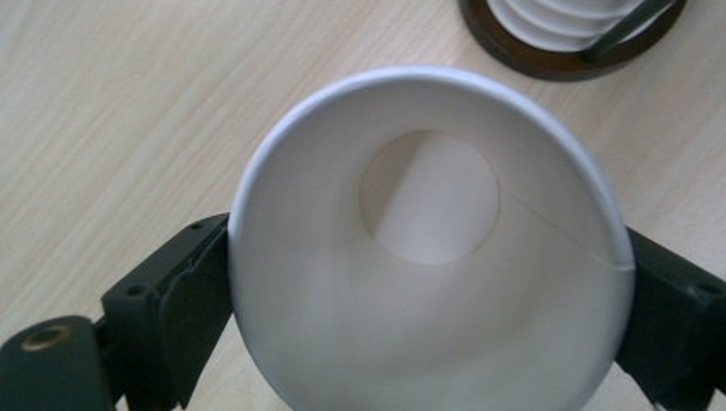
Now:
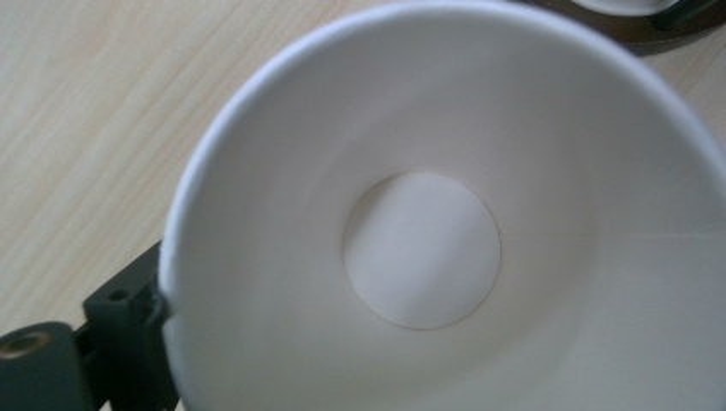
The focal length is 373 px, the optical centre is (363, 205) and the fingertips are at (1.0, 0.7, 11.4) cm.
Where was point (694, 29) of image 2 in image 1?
[611, 63]
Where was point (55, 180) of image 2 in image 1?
[109, 176]
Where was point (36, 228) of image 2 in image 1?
[92, 215]
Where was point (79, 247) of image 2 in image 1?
[127, 231]
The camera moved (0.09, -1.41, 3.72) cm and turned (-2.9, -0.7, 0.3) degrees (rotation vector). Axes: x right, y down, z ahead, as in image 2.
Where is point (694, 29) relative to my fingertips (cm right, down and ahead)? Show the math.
Same point in image 1: (611, 63)
Lens distortion: small
Without the rotation = (611, 63) rotated by (2.9, 0.7, -0.3) degrees = (622, 38)
Disparity in x = 622 − 694 = -72 px
Pixels from centre = 622 − 363 = 259 px
Depth = (focal length × move right − pixels from centre × move ahead) ÷ disparity = (373 × 0.09 − 259 × 3.72) ÷ (-72) = (33.57 − 963.48) ÷ (-72) = -929.91 ÷ (-72) = 12.9 cm
Right of the camera = (x − centre x) × depth ÷ focal length = (694 − 363) × 12.9 ÷ 373 = 11.4 cm
Down from the camera = (y − centre y) × depth ÷ focal length = (29 − 205) × 12.9 ÷ 373 = -6.1 cm
Offset = (right, down, depth) − fingertips = (11.4, -6.1, 12.9) − (1.0, 0.7, 11.4) = (10.4, -6.8, 1.5) cm
Between the fingers? no
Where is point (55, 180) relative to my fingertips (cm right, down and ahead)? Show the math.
Same point in image 1: (109, 176)
Lens distortion: small
Without the rotation = (109, 176) rotated by (2.9, 0.7, -0.3) degrees = (114, 159)
Disparity in x = 114 − 55 = 59 px
Pixels from centre = 114 − 363 = -249 px
Depth = (focal length × move right − pixels from centre × move ahead) ÷ disparity = (373 × 0.09 − (-249) × 3.72) ÷ 59 = (33.57 − (-926.28)) ÷ 59 = 959.85 ÷ 59 = 16.3 cm
Right of the camera = (x − centre x) × depth ÷ focal length = (55 − 363) × 16.3 ÷ 373 = -13.5 cm
Down from the camera = (y − centre y) × depth ÷ focal length = (180 − 205) × 16.3 ÷ 373 = -1.1 cm
Offset = (right, down, depth) − fingertips = (-13.5, -1.1, 16.3) − (1.0, 0.7, 11.4) = (-14.5, -1.8, 4.9) cm
Between the fingers? no
